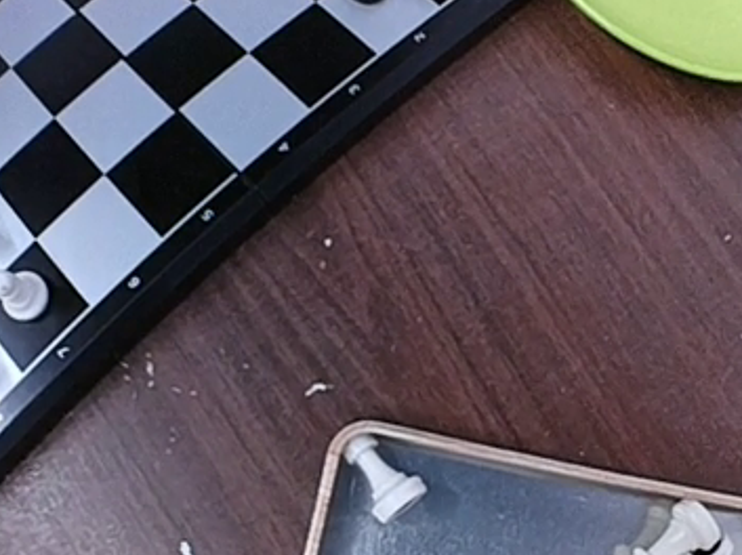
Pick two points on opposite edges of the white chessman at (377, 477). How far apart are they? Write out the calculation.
Physical span ≈ 2.7 cm
Edge pixels: (347, 447), (408, 508)
Apparent span = √((408 - 347)² + (508 - 447)²) = 86 px
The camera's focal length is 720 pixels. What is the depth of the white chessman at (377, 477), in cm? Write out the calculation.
Depth = focal length × physical span / apparent span = 720 × 2.7 / 86 = 22.6 cm
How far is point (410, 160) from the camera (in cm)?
24.4
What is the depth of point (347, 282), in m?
0.236
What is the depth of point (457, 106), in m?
0.249
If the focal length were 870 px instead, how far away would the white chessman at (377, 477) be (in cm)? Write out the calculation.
Depth = focal length × physical span / apparent span = 870 × 2.7 / 86 = 27.3 cm
